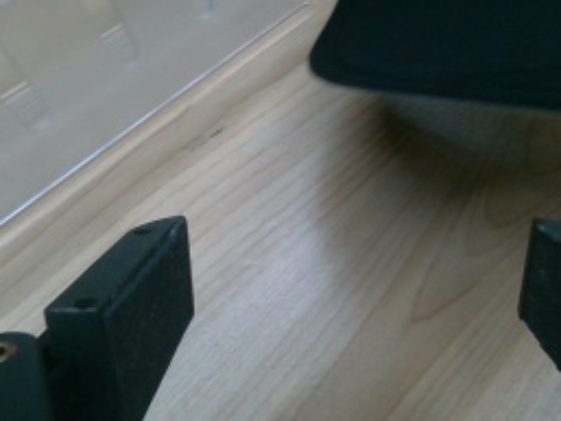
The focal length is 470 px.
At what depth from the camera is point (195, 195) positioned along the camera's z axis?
17.9cm

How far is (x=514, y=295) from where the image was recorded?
14.3cm

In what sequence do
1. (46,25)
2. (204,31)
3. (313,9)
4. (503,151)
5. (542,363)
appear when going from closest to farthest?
1. (542,363)
2. (46,25)
3. (503,151)
4. (204,31)
5. (313,9)

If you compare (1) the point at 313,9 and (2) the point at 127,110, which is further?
(1) the point at 313,9

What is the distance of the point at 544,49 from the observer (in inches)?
5.15

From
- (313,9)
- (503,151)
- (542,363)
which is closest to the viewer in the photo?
(542,363)

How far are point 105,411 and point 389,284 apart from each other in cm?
10.2

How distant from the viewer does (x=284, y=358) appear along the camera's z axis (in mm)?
140

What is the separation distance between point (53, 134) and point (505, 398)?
171 millimetres

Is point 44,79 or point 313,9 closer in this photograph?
point 44,79

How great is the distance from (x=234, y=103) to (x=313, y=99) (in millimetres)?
34

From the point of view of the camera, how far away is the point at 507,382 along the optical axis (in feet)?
0.422

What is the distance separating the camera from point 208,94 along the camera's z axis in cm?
21.1

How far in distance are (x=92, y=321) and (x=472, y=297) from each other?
0.118 m

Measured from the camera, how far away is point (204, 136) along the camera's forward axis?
19.7 centimetres

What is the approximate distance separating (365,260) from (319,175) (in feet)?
0.132

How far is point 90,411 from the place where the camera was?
68 mm

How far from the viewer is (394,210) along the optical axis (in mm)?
167

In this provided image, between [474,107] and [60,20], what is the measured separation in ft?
0.511

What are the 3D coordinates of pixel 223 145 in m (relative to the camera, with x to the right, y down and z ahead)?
(-0.022, -0.026, 0.192)

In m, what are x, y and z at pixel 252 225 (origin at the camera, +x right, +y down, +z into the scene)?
(-0.010, 0.006, 0.169)

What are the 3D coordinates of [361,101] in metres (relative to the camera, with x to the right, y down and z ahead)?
(0.035, -0.047, 0.200)
